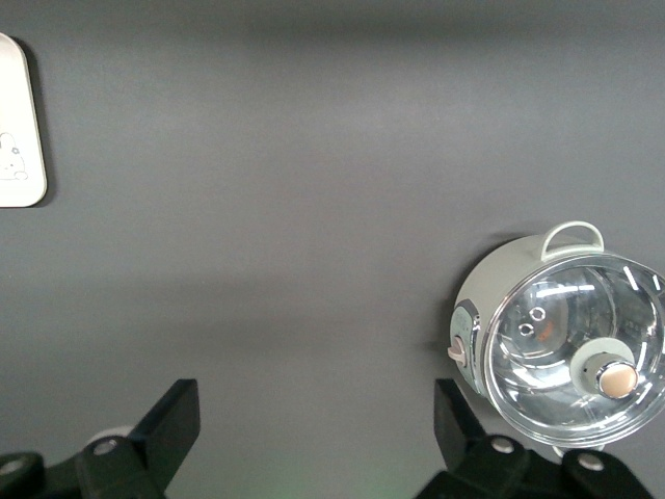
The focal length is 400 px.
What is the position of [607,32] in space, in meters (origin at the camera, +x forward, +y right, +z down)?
(0.522, 0.356, -0.286)

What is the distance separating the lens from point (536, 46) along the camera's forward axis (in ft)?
1.72

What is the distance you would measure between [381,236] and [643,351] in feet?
1.17

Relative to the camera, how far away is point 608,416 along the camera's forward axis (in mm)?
494

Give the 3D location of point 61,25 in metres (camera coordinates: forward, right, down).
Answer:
(0.516, -0.353, -0.292)

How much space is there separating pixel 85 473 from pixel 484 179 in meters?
0.56

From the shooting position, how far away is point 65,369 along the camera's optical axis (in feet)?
2.00

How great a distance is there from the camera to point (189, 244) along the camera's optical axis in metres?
0.57

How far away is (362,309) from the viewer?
597mm

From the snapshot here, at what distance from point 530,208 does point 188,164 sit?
48.3cm

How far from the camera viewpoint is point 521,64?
52.9 cm

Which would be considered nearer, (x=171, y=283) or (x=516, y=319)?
(x=516, y=319)

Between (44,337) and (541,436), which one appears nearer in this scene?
(541,436)

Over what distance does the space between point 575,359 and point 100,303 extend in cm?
63.3

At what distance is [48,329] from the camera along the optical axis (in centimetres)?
59.8

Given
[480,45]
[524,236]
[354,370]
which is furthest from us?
[354,370]

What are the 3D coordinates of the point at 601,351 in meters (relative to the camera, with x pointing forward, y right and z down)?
(0.437, 0.292, 0.111)

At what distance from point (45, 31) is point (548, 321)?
0.71 metres

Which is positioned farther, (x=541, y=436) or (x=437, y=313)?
(x=437, y=313)

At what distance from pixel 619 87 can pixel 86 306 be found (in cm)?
81.1

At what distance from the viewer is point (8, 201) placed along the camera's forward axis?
55.3cm

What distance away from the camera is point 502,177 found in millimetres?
559

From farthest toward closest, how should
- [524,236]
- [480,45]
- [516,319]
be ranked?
[524,236] > [480,45] > [516,319]
